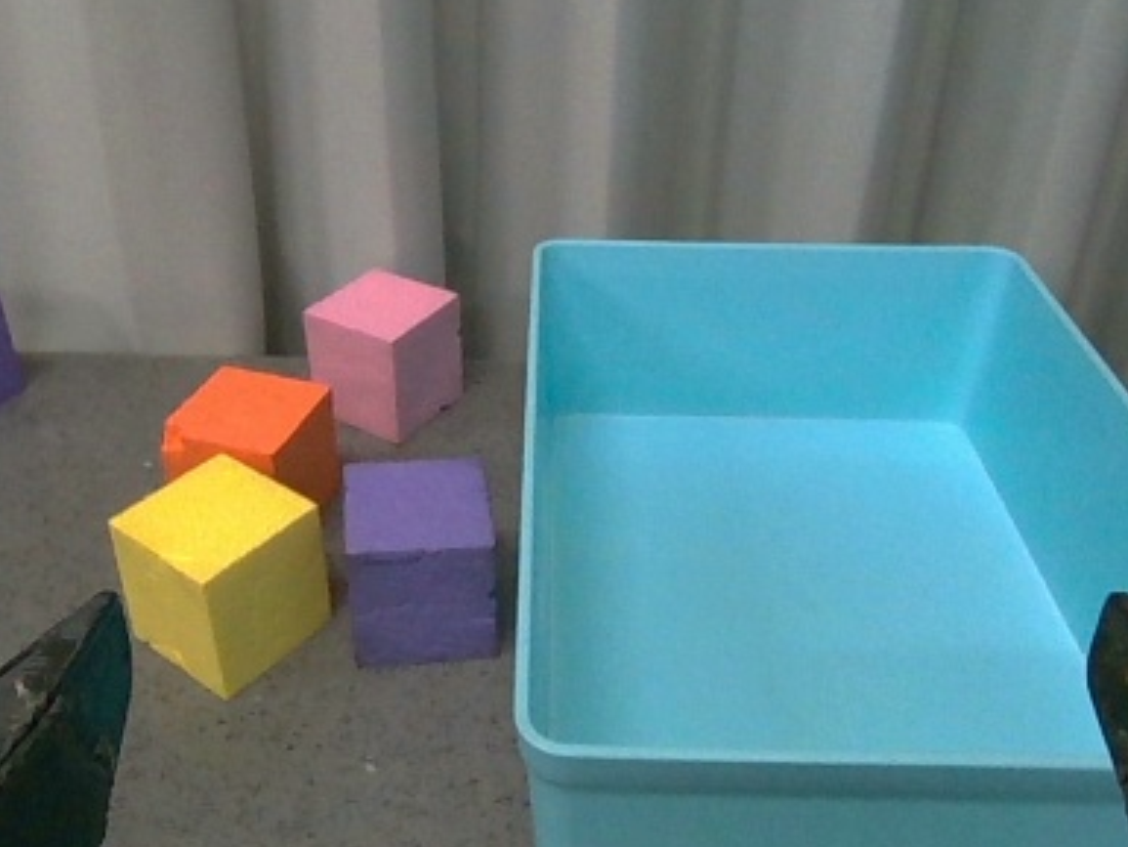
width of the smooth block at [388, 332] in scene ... 8.1 centimetres
